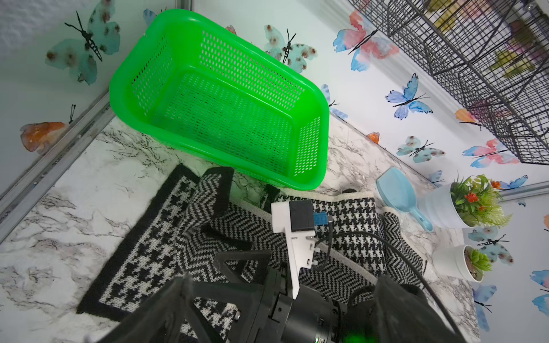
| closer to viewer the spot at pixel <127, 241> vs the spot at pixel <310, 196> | spot at pixel <127, 241> |
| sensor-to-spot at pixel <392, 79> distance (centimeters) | 51.4 |
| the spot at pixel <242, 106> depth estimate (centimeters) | 46.5 |
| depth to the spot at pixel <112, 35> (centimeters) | 32.6 |
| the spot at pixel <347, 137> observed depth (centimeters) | 61.5 |
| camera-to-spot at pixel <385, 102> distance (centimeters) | 57.2 |
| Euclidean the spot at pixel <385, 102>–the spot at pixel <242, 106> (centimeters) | 42.1 |
